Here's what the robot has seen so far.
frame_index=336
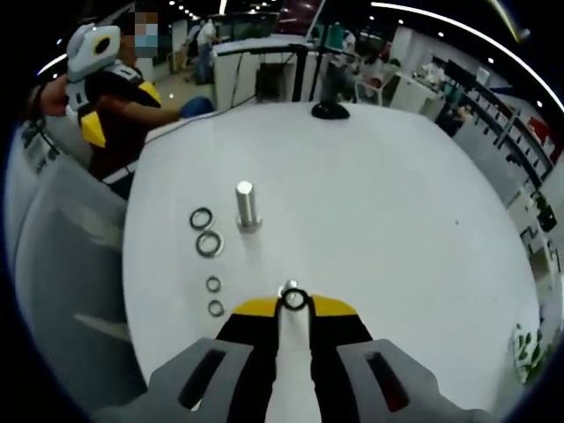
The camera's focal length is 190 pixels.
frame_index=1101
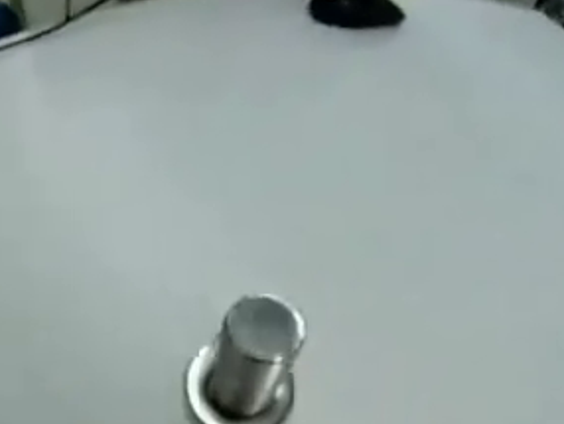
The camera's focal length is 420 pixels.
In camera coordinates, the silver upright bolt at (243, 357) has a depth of 9 cm.
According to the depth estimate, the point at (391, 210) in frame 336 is 27 cm from the camera.
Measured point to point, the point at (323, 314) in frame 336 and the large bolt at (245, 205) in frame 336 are 14 cm apart.
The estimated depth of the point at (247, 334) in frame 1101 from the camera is 9 cm.
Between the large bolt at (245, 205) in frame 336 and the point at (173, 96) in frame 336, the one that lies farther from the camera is the point at (173, 96) in frame 336.
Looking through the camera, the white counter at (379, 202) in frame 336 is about 28 cm away.
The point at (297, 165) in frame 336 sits 31 cm from the camera.
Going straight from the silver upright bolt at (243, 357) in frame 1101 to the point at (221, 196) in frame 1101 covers 12 cm.
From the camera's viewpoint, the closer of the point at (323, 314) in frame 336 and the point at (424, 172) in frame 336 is the point at (323, 314) in frame 336.
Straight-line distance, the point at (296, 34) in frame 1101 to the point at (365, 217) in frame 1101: 20 cm.
